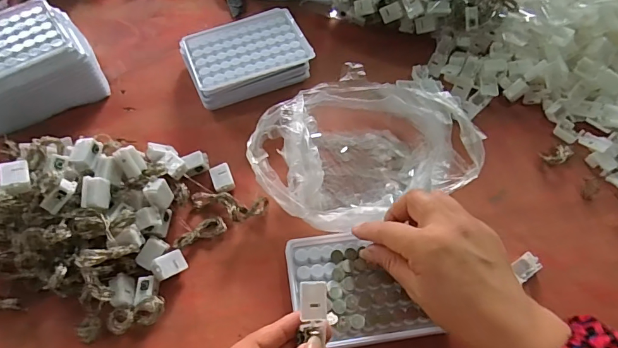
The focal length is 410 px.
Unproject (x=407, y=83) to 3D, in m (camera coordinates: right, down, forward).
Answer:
(0.116, -0.107, 0.486)

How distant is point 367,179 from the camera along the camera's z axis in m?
0.428

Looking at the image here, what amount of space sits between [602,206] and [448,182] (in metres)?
0.175

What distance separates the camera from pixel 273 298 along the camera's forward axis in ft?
1.178

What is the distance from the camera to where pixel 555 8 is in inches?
19.33

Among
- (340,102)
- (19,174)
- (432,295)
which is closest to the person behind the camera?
(432,295)

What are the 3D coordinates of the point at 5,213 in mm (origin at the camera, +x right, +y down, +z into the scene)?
(-245, 32, 332)

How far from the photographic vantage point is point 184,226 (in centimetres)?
39.4

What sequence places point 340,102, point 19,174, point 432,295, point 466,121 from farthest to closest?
point 340,102, point 466,121, point 19,174, point 432,295

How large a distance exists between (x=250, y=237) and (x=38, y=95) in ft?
0.908

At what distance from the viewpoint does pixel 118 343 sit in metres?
0.338

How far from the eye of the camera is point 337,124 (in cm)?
46.1

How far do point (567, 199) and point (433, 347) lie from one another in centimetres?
21.9

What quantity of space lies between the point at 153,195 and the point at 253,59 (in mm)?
185

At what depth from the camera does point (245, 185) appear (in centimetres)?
42.0

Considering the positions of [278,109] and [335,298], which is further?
[278,109]

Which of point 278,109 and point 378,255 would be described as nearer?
point 378,255

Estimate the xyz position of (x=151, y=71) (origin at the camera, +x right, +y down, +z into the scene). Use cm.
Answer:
(-19.2, -12.4, 50.2)

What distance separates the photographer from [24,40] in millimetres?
424

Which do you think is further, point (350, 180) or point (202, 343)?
point (350, 180)

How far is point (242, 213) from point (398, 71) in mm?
272

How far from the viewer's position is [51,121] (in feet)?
1.488

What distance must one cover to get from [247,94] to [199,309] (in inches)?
9.26
